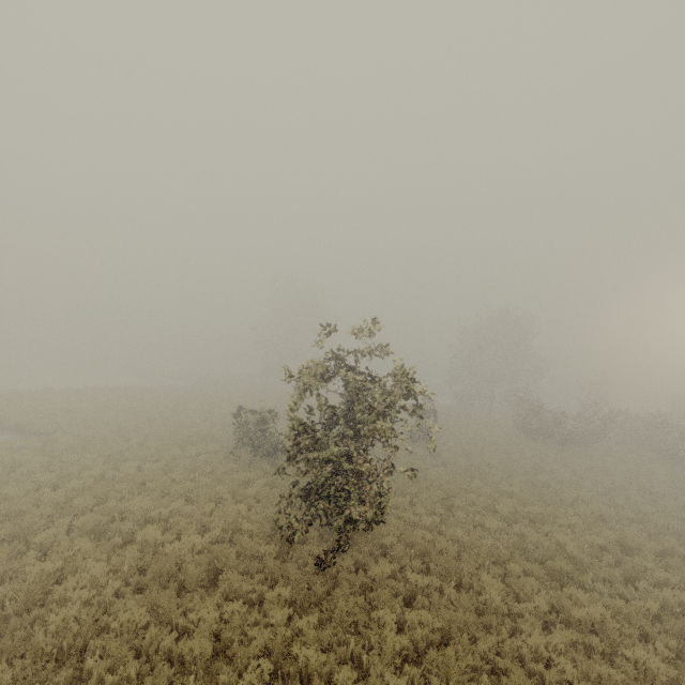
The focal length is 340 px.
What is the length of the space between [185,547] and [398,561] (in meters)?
6.03

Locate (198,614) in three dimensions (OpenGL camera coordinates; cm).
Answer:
(-294, -556, -700)

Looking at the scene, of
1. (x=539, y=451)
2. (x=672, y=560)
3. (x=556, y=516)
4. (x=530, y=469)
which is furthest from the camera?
(x=539, y=451)

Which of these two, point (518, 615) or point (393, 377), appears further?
point (518, 615)

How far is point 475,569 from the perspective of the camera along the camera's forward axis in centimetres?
1001

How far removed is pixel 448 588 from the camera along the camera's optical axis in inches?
360

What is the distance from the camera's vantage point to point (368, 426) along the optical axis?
7859 mm

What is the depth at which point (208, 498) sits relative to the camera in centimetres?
1289

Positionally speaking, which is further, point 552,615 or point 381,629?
point 552,615

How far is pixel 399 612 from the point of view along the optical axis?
314 inches

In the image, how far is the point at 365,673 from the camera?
6.65 m

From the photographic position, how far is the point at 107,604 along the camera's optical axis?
751cm

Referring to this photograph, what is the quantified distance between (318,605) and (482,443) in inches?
826

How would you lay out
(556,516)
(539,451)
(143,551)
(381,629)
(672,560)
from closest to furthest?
(381,629) < (143,551) < (672,560) < (556,516) < (539,451)

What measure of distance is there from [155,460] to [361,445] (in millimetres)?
11833

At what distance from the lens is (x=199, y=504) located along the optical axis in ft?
38.6

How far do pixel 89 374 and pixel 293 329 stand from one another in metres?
30.7

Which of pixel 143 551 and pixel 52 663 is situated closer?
pixel 52 663

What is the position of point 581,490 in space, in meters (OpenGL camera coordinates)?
(12.50, -7.74, -17.89)

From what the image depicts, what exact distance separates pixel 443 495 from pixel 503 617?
22.3 ft
